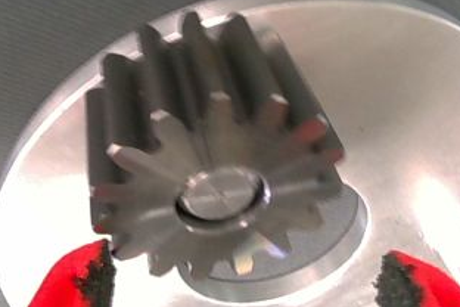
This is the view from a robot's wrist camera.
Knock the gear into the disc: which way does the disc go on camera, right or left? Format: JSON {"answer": "right"}
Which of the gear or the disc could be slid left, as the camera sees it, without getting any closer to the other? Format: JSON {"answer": "the gear"}
